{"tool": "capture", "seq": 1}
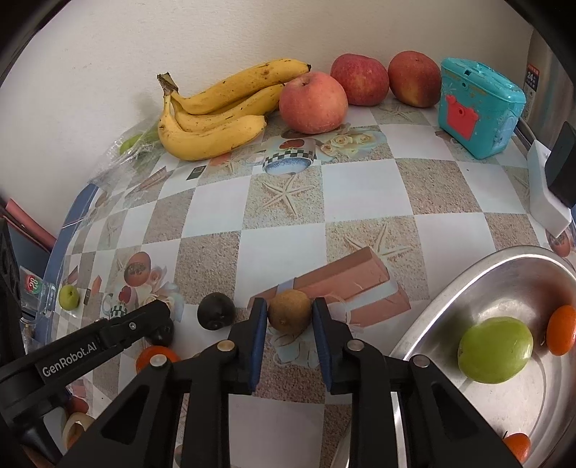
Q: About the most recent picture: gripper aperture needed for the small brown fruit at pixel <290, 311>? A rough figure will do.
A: Approximately 3 cm
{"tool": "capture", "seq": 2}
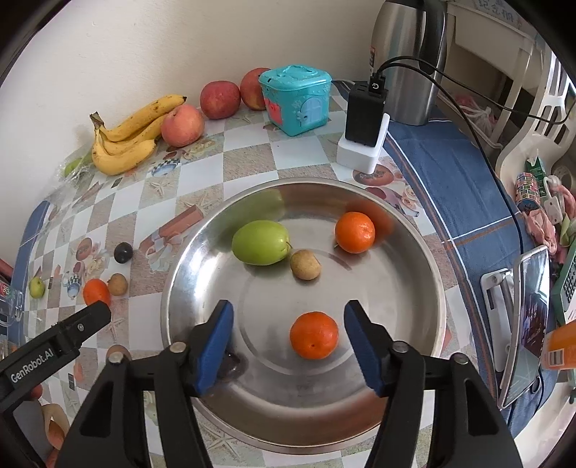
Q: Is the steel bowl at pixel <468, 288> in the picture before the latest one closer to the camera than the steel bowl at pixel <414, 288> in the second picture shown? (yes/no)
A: Yes
